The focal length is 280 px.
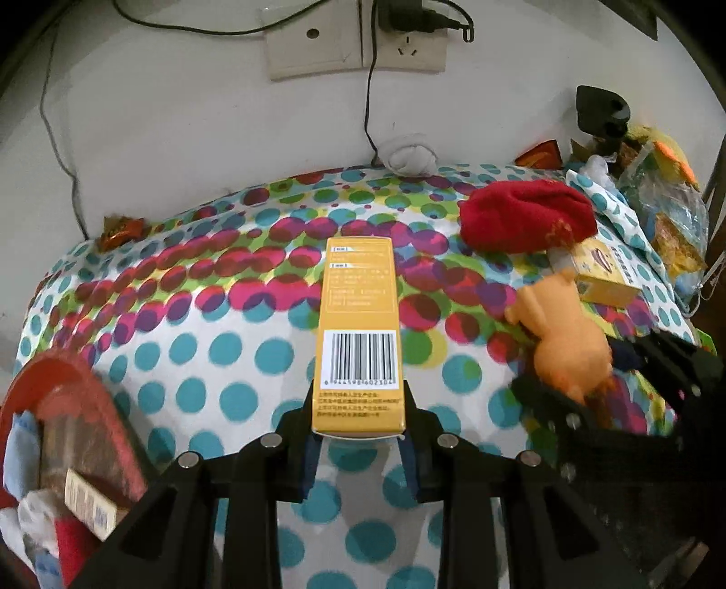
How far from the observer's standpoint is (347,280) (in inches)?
4.28

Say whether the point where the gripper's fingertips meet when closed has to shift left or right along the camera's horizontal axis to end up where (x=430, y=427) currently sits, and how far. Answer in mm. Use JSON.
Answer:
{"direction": "right", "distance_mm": 24}

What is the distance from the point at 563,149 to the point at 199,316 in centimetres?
50.3

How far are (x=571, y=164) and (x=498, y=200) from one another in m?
0.316

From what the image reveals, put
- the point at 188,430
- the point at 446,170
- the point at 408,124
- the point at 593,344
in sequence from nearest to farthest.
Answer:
the point at 593,344 < the point at 188,430 < the point at 408,124 < the point at 446,170

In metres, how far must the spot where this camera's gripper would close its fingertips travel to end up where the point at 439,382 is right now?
0.048

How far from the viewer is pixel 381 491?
0.381ft

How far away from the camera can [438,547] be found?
0.096m

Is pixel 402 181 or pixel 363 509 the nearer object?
pixel 363 509

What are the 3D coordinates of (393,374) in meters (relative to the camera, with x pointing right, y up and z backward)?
(0.011, -0.020, -0.088)

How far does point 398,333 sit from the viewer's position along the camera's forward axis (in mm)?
96

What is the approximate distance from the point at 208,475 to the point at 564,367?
0.513ft

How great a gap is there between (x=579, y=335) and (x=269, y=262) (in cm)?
20.9

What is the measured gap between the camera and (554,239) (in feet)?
0.508

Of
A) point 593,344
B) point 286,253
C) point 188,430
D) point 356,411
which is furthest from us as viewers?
point 286,253

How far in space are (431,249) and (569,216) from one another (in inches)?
4.30

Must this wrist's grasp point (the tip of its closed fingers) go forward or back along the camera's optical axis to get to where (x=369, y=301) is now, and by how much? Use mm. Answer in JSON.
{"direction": "back", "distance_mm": 27}

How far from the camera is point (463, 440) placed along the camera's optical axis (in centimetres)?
7.6

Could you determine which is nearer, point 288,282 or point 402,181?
point 288,282

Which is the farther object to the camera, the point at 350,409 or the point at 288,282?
the point at 288,282

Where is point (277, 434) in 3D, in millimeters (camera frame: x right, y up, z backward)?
(-25, -38, -79)

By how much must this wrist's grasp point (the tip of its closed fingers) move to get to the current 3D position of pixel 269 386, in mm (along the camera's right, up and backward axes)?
(-50, -7, -18)

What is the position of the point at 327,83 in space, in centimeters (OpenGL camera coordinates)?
(-2.9, 21.5, -19.4)

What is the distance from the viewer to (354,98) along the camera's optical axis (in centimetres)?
21.3

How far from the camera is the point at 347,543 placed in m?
0.100

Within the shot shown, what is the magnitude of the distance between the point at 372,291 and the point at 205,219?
22.9 centimetres

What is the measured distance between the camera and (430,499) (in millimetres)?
65
